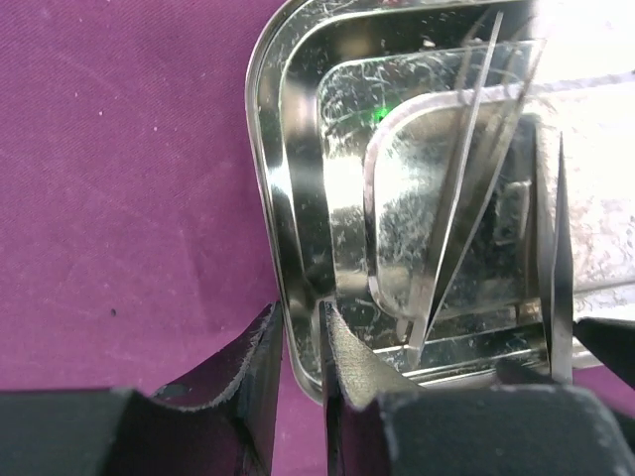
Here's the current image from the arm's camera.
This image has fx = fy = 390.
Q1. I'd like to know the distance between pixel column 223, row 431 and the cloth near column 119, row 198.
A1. 10.7 centimetres.

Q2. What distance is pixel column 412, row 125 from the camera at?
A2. 13.2 centimetres.

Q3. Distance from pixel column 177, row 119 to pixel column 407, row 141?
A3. 7.7 centimetres.

